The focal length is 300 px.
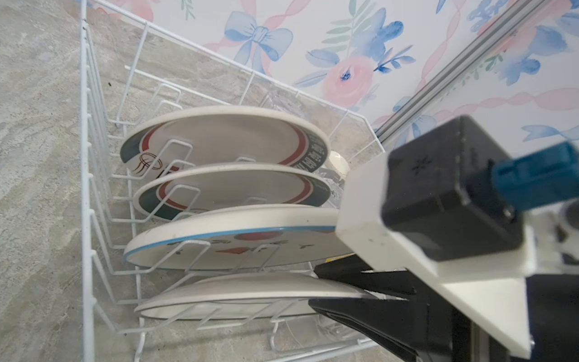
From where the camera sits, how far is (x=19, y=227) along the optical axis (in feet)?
0.730

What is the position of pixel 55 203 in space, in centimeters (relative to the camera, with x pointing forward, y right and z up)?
(25.4, -22.3, -1.9)

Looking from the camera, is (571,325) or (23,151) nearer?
(571,325)

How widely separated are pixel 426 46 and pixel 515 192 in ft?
2.684

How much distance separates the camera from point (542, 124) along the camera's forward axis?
75.3 centimetres

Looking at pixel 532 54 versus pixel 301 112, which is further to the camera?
pixel 532 54

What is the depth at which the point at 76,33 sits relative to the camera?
1.325 feet

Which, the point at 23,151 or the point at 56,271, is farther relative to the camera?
the point at 23,151

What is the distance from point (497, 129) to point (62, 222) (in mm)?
885

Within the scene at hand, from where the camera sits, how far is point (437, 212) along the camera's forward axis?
0.090 metres

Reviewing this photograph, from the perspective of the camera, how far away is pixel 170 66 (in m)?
0.502

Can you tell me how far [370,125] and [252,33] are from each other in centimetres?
46.9

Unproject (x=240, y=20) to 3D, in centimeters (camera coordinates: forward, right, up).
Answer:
(58.5, -9.5, 27.2)

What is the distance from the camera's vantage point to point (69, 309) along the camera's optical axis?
21.3cm

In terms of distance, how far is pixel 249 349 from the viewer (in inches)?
11.86

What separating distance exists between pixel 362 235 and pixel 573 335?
0.335 ft

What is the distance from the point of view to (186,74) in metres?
0.520
